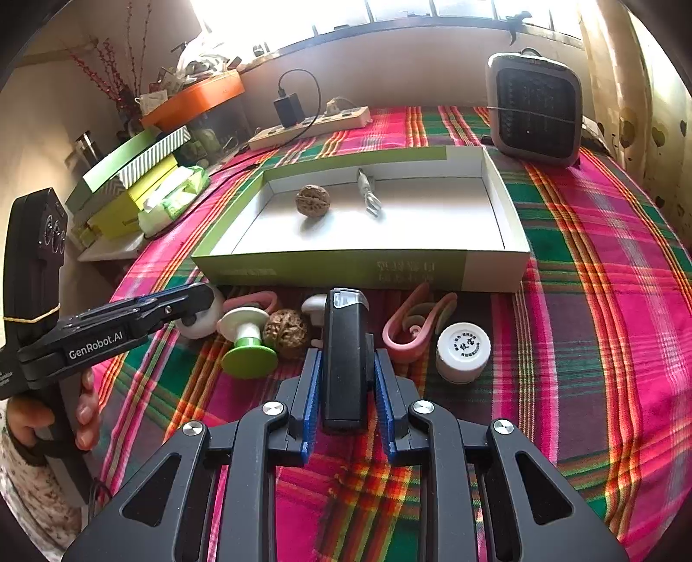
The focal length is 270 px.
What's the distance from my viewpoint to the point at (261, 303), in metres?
0.171
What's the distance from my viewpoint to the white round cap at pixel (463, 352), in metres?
0.112
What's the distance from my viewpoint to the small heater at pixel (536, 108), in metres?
0.176
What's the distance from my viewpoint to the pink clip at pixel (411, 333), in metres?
0.132
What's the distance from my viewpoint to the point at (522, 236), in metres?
0.124
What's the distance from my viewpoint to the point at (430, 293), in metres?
0.156
